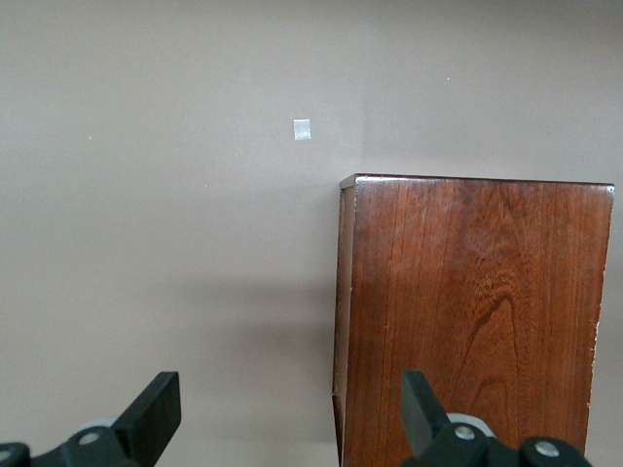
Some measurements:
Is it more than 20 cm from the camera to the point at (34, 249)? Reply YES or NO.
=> YES.
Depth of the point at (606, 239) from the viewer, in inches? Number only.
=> 14.7
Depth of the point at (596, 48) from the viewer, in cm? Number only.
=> 55.2
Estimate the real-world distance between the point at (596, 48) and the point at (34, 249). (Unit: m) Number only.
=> 0.893
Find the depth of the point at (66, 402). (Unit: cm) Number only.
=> 59.6
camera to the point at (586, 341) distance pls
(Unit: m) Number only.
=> 0.384
